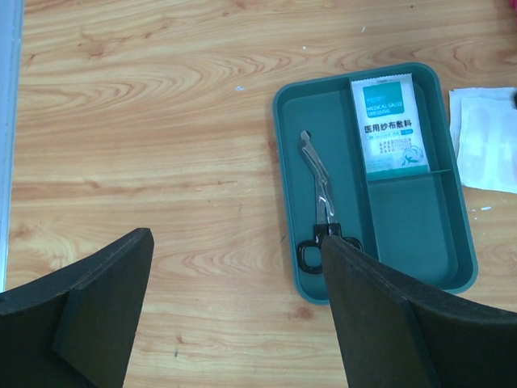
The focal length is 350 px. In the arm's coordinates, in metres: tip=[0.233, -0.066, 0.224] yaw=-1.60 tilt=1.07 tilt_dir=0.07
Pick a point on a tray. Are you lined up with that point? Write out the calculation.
Tray: pixel (401, 212)
Where the gripper would land, going straight down: (274, 255)
Gap right in the picture: about 0.123 m
Gap up in the picture: about 0.043 m
Picture right, in the arm's axes = (cos(yaw), sin(yaw)) = (cos(-1.60), sin(-1.60)) = (-0.029, -1.000)
Picture up, in the arm's axes = (-sin(yaw), cos(yaw)) = (1.000, -0.029)
Move = gap right * picture right + gap up * picture up = 0.123 * (-0.029, -1.000) + 0.043 * (1.000, -0.029) = (0.039, -0.124) m
Goal = tip + move = (0.233, -0.066) + (0.039, -0.124) = (0.272, -0.190) m
Distance to move = sqrt(0.039^2 + (-0.124)^2) = 0.130 m
Lined up (within 0.02 m)? 0.130 >= 0.02, so no
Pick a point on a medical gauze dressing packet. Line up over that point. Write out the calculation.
Medical gauze dressing packet: pixel (393, 149)
Where the gripper would land, going straight down: (274, 255)
Gap right in the picture: about 0.117 m
Gap up in the picture: about 0.101 m
Picture right, in the arm's axes = (cos(yaw), sin(yaw)) = (cos(-1.60), sin(-1.60)) = (-0.029, -1.000)
Picture up, in the arm's axes = (-sin(yaw), cos(yaw)) = (1.000, -0.029)
Move = gap right * picture right + gap up * picture up = 0.117 * (-0.029, -1.000) + 0.101 * (1.000, -0.029) = (0.098, -0.120) m
Goal = tip + move = (0.233, -0.066) + (0.098, -0.120) = (0.331, -0.186) m
Distance to move = sqrt(0.098^2 + (-0.120)^2) = 0.155 m
Lined up before the move (within 0.02 m)? 0.155 >= 0.02, so no
